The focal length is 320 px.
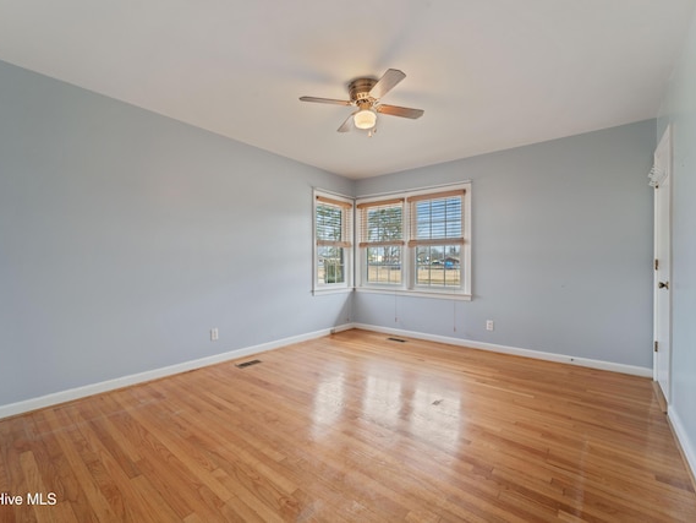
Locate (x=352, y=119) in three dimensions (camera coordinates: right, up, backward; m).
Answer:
(0.03, 1.18, -2.64)

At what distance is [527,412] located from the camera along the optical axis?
2486 mm

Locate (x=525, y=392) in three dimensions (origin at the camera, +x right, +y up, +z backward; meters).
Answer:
(1.56, -1.15, -2.85)

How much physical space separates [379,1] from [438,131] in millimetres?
1939

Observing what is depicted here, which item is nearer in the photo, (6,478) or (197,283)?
(6,478)

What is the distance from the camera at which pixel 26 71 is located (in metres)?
2.33

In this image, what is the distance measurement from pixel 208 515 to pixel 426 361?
2.72 meters

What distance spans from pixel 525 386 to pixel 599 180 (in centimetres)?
233

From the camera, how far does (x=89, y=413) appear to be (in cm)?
234

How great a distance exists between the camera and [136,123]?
2913mm

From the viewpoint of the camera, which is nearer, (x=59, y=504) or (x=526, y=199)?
(x=59, y=504)

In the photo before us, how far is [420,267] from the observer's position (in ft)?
16.0

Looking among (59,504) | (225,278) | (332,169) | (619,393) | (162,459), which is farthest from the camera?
(332,169)

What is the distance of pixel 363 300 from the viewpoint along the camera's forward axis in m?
5.39

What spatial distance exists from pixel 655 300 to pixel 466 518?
3066 millimetres

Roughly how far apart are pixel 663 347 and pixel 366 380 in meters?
2.65

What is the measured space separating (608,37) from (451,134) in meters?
1.60

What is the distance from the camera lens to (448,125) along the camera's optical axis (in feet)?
11.0

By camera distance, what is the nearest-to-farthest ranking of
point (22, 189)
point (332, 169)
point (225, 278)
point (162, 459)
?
point (162, 459)
point (22, 189)
point (225, 278)
point (332, 169)

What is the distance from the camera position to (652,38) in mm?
2073

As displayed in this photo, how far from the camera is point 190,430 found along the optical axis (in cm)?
215

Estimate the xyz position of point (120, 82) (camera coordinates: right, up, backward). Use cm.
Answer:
(-186, 146, -251)
